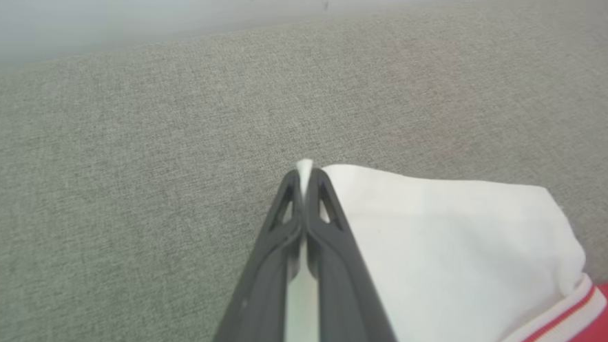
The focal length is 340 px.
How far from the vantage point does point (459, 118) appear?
0.230 m

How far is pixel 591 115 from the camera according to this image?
246 mm

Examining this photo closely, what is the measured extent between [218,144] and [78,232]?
76 mm

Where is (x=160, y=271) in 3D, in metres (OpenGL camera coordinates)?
(-0.061, -0.043, -0.141)

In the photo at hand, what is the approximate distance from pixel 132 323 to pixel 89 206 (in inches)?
2.15

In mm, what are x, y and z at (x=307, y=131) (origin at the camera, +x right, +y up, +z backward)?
(2, 23, -198)

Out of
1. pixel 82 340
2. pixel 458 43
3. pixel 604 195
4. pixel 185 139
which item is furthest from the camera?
pixel 458 43

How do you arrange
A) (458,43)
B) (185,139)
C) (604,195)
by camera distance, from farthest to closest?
(458,43)
(604,195)
(185,139)

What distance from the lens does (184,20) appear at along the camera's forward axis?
32.7 cm

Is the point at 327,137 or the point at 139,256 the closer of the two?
the point at 139,256

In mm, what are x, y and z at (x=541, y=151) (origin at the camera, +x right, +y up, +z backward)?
(161, 13, -224)

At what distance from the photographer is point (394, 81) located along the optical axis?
240mm

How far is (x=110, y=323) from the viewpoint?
0.128 m

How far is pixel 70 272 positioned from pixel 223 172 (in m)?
0.078

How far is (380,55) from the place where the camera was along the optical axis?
249 mm

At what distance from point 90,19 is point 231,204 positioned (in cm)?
26.2

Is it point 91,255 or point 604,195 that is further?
point 604,195

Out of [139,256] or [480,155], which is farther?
[480,155]

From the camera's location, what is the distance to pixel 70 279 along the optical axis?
0.429 feet

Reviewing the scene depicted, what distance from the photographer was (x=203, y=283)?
14.3cm

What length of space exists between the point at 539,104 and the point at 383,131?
5.35 inches

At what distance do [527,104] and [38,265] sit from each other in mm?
311

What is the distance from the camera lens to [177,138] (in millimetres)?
173
